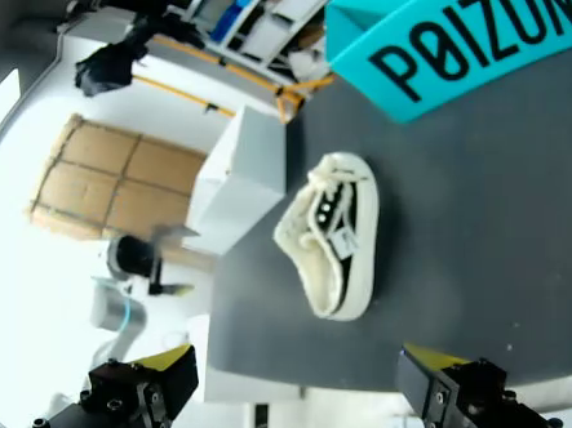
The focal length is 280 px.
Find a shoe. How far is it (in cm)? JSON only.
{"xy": [326, 231], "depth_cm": 33.2}
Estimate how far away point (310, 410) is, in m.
1.39
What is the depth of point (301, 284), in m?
0.48
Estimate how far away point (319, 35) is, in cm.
179.4
